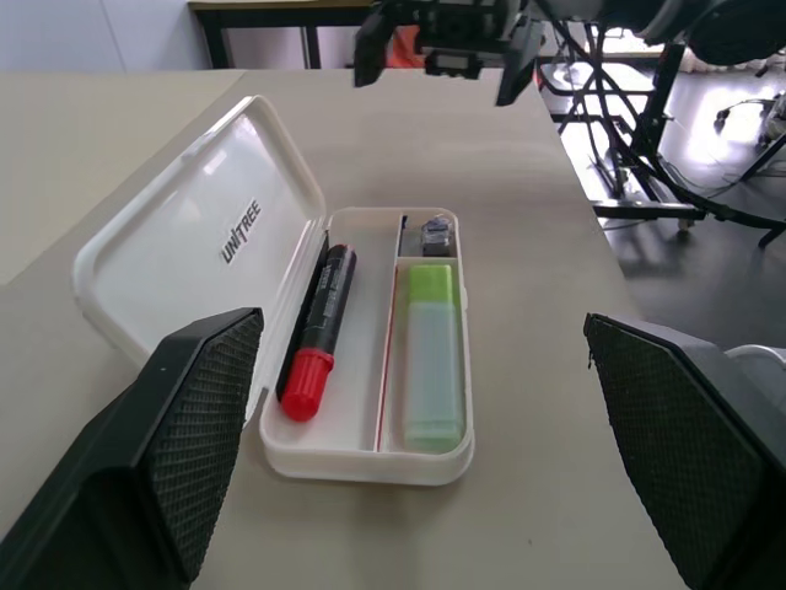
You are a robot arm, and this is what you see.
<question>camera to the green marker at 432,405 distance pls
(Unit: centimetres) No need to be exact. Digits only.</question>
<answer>21</answer>
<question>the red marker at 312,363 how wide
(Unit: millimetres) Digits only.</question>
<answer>15</answer>
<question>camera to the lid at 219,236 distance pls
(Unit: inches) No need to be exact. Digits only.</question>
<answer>8</answer>
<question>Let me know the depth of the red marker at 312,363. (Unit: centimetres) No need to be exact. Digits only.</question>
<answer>22</answer>
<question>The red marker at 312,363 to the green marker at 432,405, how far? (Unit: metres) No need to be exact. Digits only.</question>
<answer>0.06</answer>
